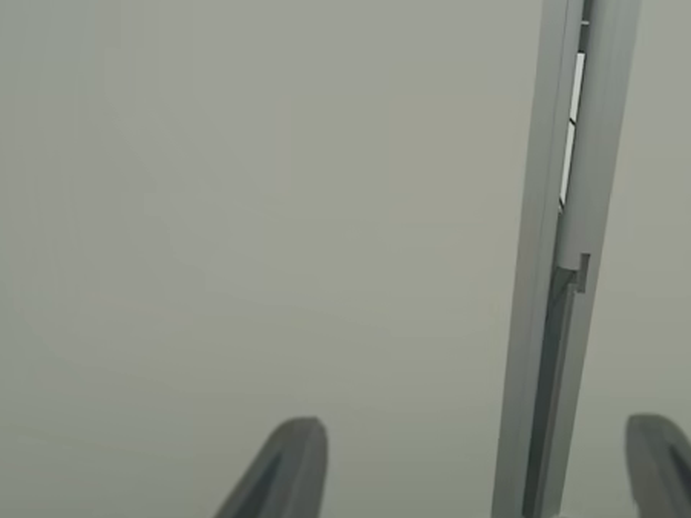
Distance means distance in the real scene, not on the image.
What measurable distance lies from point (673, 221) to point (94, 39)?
18.44 inches

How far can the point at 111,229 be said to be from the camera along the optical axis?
0.637 m

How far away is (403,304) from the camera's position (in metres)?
0.639

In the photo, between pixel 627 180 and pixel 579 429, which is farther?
pixel 579 429

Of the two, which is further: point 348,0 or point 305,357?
point 305,357

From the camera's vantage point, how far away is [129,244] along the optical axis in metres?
0.638

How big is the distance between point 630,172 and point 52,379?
511 mm

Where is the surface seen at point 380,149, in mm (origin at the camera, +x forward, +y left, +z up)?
(613, -29, 84)

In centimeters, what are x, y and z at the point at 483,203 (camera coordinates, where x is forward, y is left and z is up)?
(61.8, -11.2, 4.6)

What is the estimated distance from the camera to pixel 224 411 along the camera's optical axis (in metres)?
0.668

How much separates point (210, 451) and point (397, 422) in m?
0.166

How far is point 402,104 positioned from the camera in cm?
60.4

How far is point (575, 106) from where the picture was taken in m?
0.608

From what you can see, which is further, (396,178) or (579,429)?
(579,429)

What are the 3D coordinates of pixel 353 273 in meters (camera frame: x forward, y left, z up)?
(0.636, -0.007, -0.013)

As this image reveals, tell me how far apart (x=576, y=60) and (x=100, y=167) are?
375 mm

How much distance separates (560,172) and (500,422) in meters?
0.227

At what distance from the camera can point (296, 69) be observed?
603mm

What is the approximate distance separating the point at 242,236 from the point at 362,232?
0.308 feet

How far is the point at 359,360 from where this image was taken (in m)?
0.652

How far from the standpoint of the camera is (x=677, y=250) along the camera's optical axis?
24.66 inches
